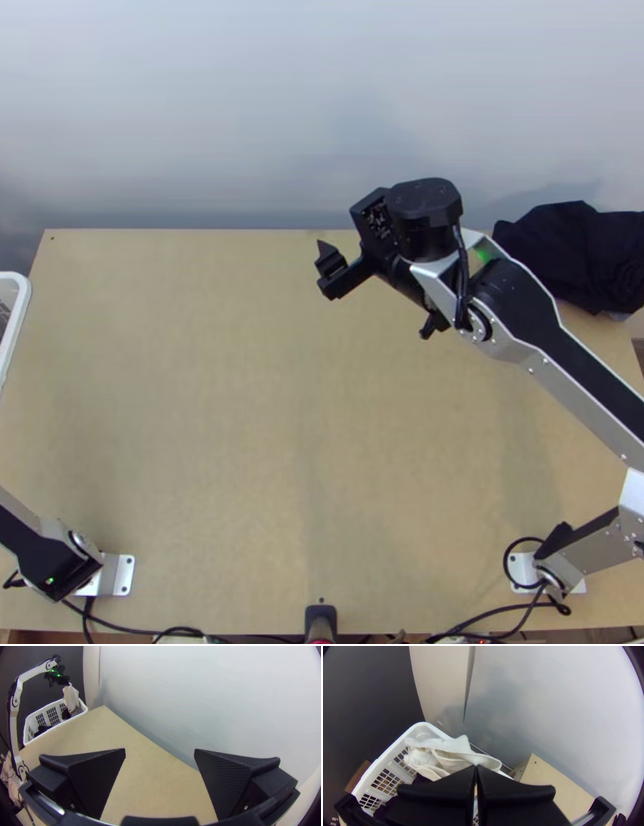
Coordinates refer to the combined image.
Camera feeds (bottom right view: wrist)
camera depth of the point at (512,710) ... 18.1 in
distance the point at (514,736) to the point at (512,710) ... 5.4 in
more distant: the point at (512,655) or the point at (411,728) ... the point at (411,728)
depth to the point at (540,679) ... 12.0 in
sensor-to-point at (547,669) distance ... 10.4 in
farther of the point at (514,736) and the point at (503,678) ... the point at (514,736)
